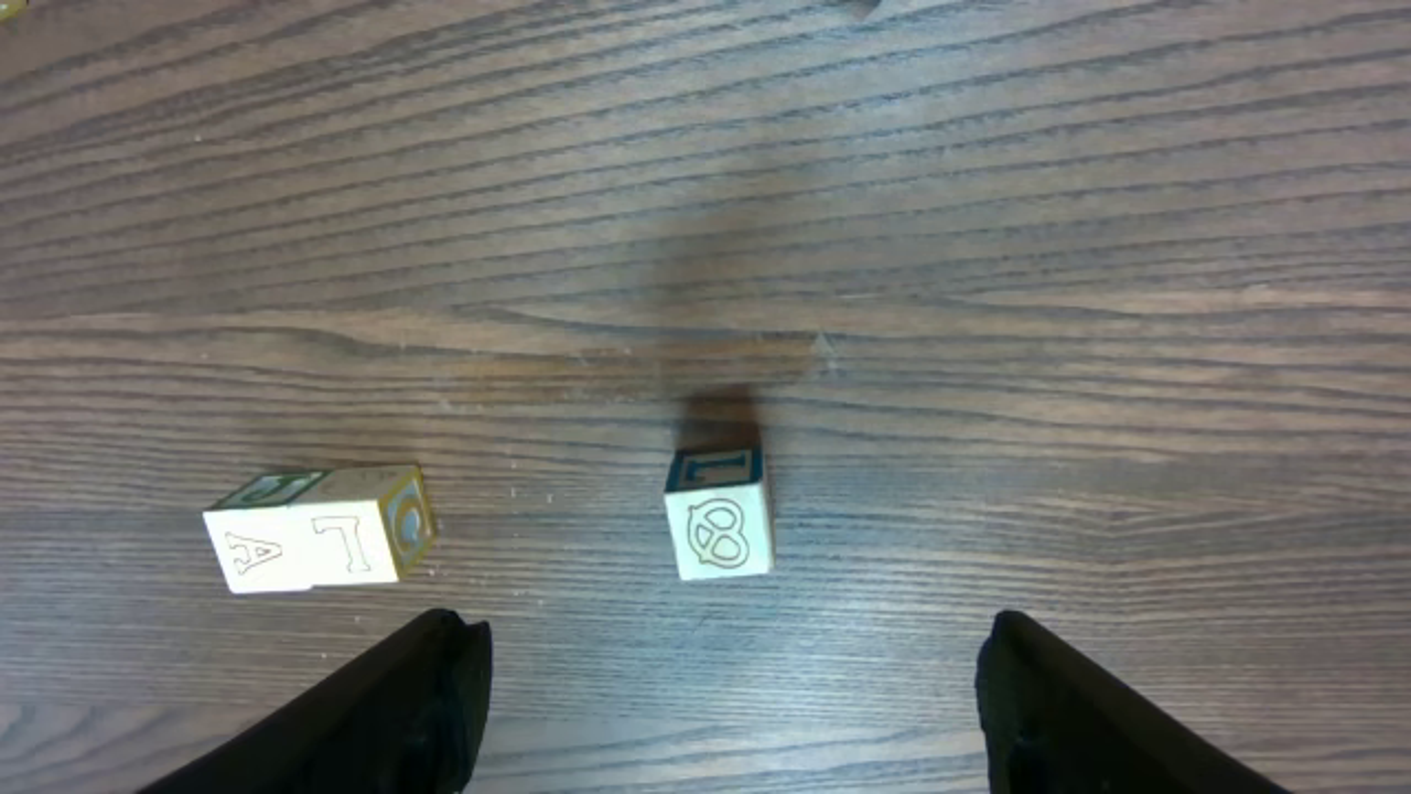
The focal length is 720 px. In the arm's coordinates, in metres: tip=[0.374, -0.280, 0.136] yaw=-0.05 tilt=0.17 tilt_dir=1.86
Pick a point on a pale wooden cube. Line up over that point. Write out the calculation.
Pale wooden cube: pixel (717, 481)
Where the gripper would land: (730, 376)
Gap right in the image ~ -0.003 m
Gap up in the image ~ -0.026 m
Image right, in the arm's axes = (cos(yaw), sin(yaw)) = (cos(-0.05), sin(-0.05)) = (0.999, -0.050)
Image up, in the arm's axes = (-sin(yaw), cos(yaw)) = (0.050, 0.999)
Move = gap right * image right + gap up * image up = -0.003 * (0.999, -0.050) + (-0.026) * (0.050, 0.999) = (-0.004, -0.026) m
Target = tip + move = (0.374, -0.280) + (-0.004, -0.026) = (0.370, -0.306) m
Distance to move = sqrt((-0.004)**2 + (-0.026)**2) = 0.026 m
Lined up to begin with (within 0.02 m)? 0.026 >= 0.02, so no
